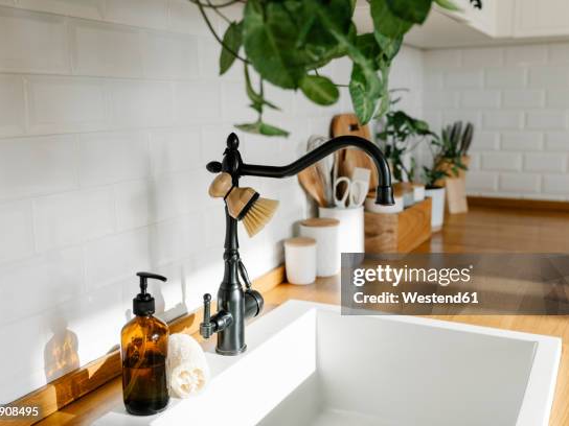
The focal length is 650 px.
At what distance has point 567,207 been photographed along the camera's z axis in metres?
2.39

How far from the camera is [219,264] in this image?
1245 millimetres

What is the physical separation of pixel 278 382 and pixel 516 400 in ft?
1.24

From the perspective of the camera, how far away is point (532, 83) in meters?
2.41

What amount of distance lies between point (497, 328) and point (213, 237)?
0.54 meters

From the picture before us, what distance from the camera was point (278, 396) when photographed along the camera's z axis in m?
1.07

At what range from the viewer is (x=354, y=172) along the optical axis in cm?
166

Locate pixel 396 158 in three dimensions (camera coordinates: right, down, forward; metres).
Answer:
(0.35, -0.17, 2.03)

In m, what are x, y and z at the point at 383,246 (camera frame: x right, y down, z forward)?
(0.25, 0.09, 1.68)

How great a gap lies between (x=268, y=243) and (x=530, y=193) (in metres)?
1.42

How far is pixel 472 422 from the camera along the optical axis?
3.47ft

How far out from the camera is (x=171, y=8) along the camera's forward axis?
42.4 inches

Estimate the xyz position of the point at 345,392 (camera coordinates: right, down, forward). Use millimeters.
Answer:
(109, 321, 1168)

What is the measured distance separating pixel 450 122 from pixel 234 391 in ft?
6.15

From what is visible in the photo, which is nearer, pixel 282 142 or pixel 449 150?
pixel 282 142

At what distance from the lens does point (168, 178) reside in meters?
1.09

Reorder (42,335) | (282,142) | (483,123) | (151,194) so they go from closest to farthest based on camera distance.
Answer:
(42,335), (151,194), (282,142), (483,123)

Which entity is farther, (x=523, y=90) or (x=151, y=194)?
(x=523, y=90)

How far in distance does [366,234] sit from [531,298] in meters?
0.47

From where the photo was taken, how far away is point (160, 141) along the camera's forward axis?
106 centimetres

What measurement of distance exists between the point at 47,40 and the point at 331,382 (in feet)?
2.44

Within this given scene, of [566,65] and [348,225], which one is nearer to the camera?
[348,225]

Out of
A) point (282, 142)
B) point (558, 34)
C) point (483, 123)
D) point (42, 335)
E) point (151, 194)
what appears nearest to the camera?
point (42, 335)
